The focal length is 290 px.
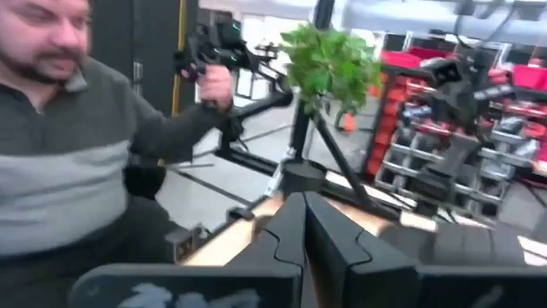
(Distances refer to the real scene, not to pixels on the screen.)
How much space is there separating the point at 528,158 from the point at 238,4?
3.995m

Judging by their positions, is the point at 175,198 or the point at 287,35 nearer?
the point at 287,35

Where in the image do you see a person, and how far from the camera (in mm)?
(67, 153), 591 mm

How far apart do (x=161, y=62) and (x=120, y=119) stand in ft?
4.786

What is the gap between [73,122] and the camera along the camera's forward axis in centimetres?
59.2

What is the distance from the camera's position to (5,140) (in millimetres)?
514

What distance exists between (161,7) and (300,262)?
2148 mm

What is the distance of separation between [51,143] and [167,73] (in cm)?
159.3

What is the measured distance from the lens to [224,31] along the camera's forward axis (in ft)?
2.033

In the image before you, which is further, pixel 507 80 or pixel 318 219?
pixel 507 80

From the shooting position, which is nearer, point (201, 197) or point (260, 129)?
point (201, 197)

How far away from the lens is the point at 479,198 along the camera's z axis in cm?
174.8

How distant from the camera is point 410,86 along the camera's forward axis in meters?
1.924

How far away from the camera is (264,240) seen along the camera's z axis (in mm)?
67

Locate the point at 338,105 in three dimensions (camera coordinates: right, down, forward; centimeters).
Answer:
(13.4, -9.9, 59.5)

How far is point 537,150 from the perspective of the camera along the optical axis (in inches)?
63.97

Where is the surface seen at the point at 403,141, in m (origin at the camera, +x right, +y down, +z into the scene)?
(0.872, -0.082, 1.933)

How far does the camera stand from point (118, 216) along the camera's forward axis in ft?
2.527
